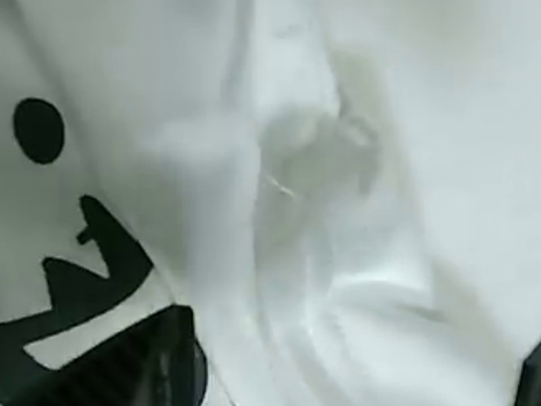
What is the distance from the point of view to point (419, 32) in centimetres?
16.0

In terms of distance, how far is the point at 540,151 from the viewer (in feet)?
0.557

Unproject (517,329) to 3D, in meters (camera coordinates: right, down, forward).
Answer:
(0.059, 0.030, 0.185)

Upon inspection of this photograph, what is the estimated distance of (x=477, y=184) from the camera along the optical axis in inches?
6.81

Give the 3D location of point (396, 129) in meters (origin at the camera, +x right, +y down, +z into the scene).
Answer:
(0.028, -0.016, 0.168)

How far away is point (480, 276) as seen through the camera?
0.180 meters

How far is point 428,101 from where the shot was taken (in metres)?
0.166

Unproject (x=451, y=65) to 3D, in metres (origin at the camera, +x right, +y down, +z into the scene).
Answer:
(0.038, -0.029, 0.163)

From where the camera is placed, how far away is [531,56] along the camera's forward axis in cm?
16.2

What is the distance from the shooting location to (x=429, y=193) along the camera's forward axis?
0.173 metres

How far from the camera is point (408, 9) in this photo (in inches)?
6.24

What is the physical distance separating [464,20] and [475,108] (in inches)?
0.74

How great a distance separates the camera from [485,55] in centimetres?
16.2
